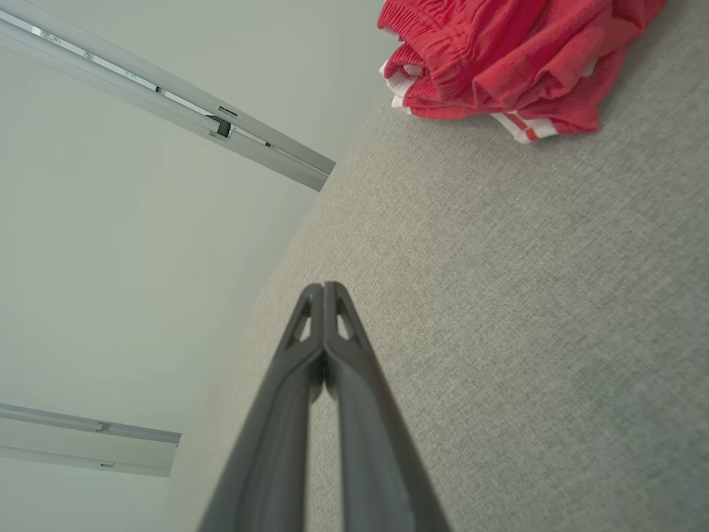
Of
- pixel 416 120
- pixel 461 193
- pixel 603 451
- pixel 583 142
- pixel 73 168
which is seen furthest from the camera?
pixel 73 168

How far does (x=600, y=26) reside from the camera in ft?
0.49

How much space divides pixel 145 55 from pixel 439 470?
2.077 ft

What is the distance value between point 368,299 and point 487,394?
4.32 inches

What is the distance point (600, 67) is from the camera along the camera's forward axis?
0.16 meters

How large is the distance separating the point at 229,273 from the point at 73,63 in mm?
449

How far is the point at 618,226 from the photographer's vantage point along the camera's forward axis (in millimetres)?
153

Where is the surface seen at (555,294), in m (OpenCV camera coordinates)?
(0.084, 0.012, 0.164)

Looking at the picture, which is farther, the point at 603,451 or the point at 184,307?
the point at 184,307

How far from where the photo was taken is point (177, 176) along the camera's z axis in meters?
0.63

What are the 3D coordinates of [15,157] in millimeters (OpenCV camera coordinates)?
(-558, -181, 527)

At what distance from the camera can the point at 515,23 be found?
162 mm

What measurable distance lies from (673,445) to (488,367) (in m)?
0.07

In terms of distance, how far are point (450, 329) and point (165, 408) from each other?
1.03 m

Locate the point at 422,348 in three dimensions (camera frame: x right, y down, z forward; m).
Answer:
(0.038, 0.046, 0.210)

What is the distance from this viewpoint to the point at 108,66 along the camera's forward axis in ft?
1.64

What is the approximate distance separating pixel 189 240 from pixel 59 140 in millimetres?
272

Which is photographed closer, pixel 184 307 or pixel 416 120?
pixel 416 120

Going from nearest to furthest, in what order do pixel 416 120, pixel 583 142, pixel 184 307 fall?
pixel 583 142 → pixel 416 120 → pixel 184 307

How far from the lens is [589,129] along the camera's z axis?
0.17m

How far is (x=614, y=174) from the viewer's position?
0.525 feet

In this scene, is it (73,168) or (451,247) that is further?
(73,168)

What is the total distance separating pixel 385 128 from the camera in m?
0.35
